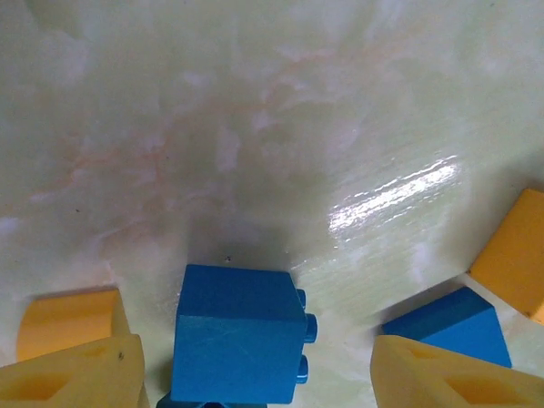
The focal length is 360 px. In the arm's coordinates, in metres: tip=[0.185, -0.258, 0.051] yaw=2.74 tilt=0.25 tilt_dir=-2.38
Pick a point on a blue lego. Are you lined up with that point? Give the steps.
Blue lego: at (236, 332)
Going straight down, the gripper lands at: (253, 307)
Gap right in the picture ≈ -0.005 m
Gap up in the picture ≈ -0.005 m
Picture right, in the arm's axes = (cos(yaw), sin(yaw)) = (cos(2.74), sin(2.74)) = (-0.920, 0.391)
Picture up, in the arm's axes = (-sin(yaw), cos(yaw)) = (-0.391, -0.920)
Move = gap right × picture right + gap up × picture up = -0.005 × (-0.920, 0.391) + (-0.005) × (-0.391, -0.920) = (0.007, 0.003) m
Goal = tip + move = (0.185, -0.258) + (0.007, 0.003) = (0.192, -0.255) m
Distance to move = √(0.007² + 0.003²) = 0.008 m
Lined up (within 0.02 m)? 0.008 < 0.02, so yes
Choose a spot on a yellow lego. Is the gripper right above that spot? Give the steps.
Yellow lego: at (66, 319)
Going straight down, the gripper lands at: (253, 307)
Gap right in the picture ≈ -0.063 m
Gap up in the picture ≈ -0.013 m
Picture right, in the arm's axes = (cos(yaw), sin(yaw)) = (cos(2.74), sin(2.74)) = (-0.920, 0.391)
Picture up, in the arm's axes = (-sin(yaw), cos(yaw)) = (-0.391, -0.920)
Move = gap right × picture right + gap up × picture up = -0.063 × (-0.920, 0.391) + (-0.013) × (-0.391, -0.920) = (0.063, -0.013) m
Goal = tip + move = (0.185, -0.258) + (0.063, -0.013) = (0.248, -0.271) m
Distance to move = √(0.063² + (-0.013)²) = 0.064 m
Lined up (within 0.02 m)? 0.064 ≥ 0.02, so no
